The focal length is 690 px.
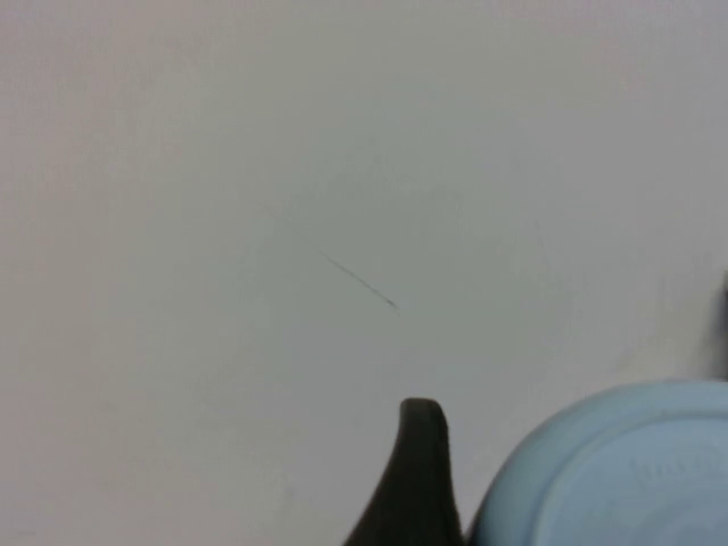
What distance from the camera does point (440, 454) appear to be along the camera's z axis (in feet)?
0.308

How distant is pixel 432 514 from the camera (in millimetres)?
80
